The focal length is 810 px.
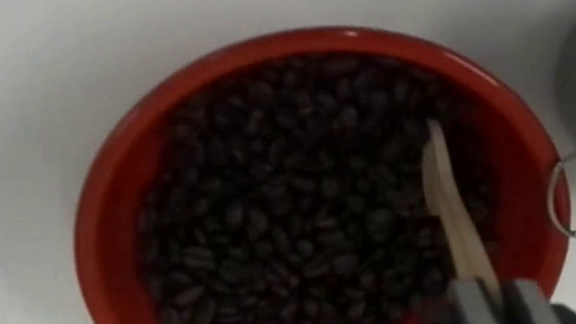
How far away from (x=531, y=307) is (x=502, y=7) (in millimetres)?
158

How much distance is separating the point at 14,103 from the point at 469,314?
20.5cm

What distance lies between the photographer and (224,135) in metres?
0.285

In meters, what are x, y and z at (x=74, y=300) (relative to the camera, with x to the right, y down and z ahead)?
(-0.089, 0.058, 0.344)

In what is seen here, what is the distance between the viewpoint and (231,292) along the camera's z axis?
0.306 m

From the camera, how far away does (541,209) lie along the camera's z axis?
26.3 centimetres

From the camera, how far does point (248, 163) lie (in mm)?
288

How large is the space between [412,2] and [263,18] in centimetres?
5.1

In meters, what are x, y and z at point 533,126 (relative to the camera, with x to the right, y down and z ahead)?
(0.076, -0.011, 0.248)

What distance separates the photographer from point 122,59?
0.291 m

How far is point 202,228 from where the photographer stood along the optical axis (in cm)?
29.9

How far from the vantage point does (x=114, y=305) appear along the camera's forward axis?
27.1 centimetres

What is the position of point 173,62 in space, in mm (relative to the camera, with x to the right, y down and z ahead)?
(-40, -34, 292)

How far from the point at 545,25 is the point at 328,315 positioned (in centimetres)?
13.4

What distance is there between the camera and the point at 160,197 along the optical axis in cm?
29.4

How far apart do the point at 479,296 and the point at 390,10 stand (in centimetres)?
15.0

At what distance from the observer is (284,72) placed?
0.276 meters

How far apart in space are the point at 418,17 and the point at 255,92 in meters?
0.062
